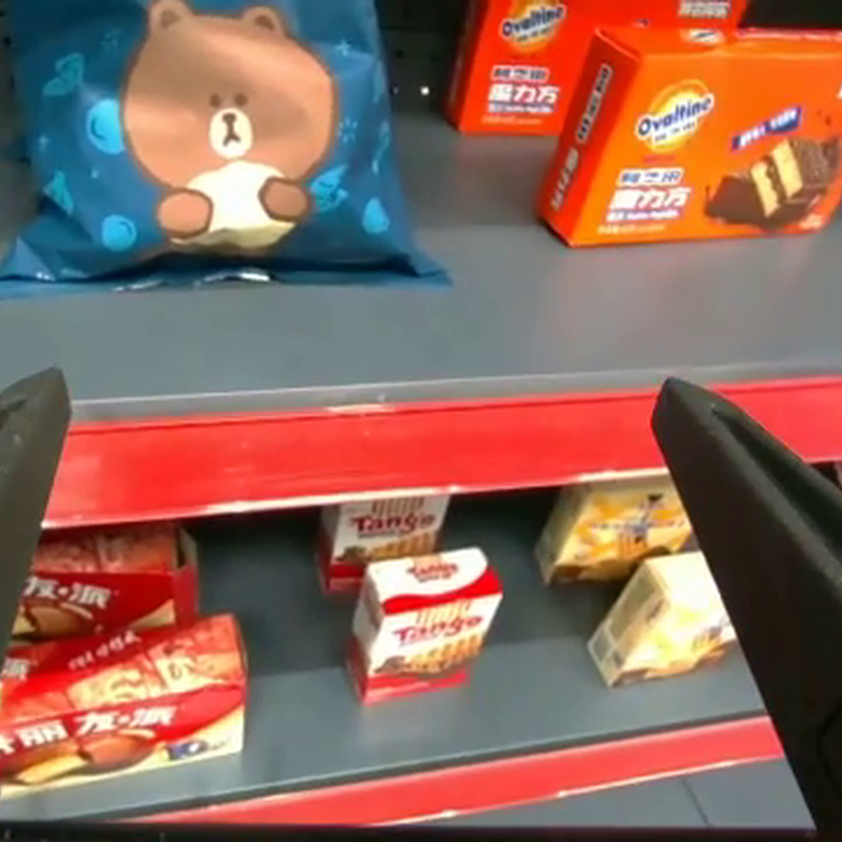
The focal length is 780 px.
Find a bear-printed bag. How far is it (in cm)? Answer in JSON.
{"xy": [204, 104], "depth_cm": 31.4}
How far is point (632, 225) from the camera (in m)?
0.431
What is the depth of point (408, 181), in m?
0.475
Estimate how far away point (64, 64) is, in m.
0.315
